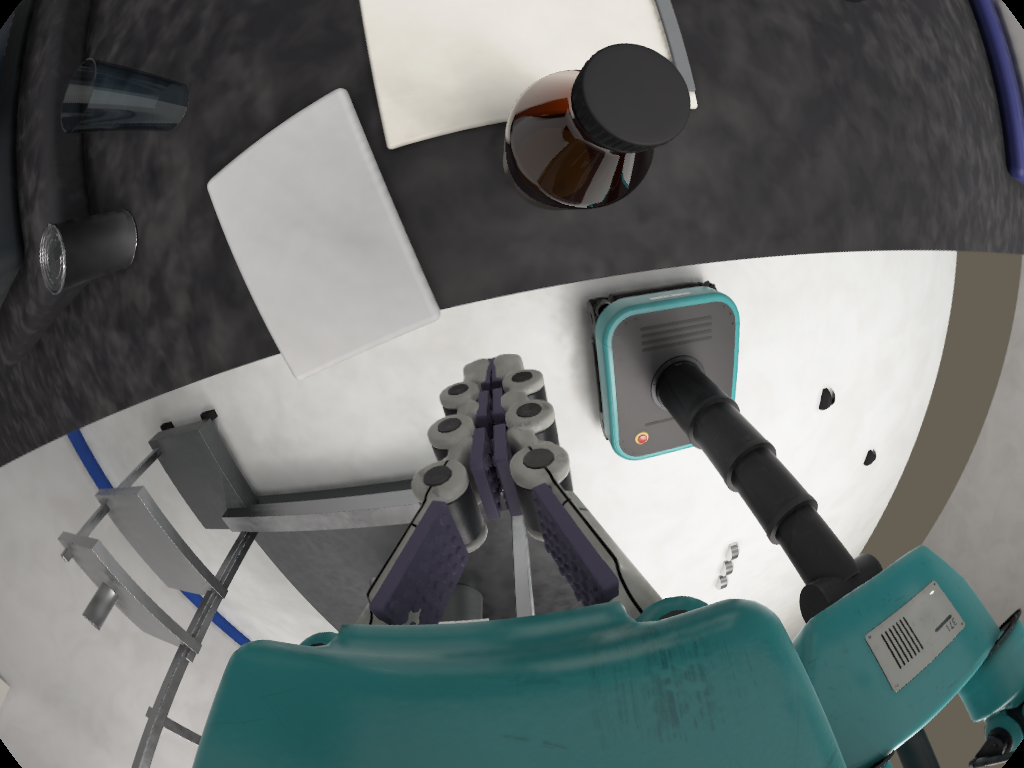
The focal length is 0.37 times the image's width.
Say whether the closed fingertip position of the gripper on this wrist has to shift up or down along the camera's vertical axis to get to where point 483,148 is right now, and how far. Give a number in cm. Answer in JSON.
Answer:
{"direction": "up", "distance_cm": 18.9}

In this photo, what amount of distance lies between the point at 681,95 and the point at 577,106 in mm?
35

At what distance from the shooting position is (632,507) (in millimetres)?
1663

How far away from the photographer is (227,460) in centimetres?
137.6

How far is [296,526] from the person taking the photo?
4.504 ft

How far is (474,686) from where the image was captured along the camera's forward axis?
3.2 cm

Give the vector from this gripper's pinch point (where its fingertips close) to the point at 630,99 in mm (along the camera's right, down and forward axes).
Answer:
(43, -94, -60)

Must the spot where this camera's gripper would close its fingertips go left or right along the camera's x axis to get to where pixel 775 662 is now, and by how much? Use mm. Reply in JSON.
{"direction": "right", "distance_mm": 35}

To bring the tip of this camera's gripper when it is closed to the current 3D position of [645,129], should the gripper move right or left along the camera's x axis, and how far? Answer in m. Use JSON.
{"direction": "right", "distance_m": 0.048}

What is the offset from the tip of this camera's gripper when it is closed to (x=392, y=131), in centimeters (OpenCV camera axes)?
(-8.6, -20.1, 8.5)

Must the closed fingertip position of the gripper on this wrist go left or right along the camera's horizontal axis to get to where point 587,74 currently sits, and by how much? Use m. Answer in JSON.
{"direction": "right", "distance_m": 0.029}

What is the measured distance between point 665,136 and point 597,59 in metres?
0.03

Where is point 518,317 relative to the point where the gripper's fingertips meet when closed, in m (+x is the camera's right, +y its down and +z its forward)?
(0.028, -0.229, 1.097)

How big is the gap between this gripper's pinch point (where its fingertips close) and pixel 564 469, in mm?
67

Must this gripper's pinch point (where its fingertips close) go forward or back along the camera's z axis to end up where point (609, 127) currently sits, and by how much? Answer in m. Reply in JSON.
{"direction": "back", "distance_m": 0.056}

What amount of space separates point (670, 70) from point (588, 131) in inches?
1.45

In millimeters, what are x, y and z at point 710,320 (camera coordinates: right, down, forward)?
(602, -193, 1020)

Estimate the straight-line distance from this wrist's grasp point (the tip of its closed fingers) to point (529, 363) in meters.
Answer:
1.18

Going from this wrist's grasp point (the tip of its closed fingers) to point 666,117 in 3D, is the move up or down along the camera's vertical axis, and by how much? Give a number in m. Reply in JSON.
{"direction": "up", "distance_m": 0.091}

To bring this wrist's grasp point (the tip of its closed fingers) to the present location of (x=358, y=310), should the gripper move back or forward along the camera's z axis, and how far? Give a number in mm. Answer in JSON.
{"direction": "forward", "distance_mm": 141}
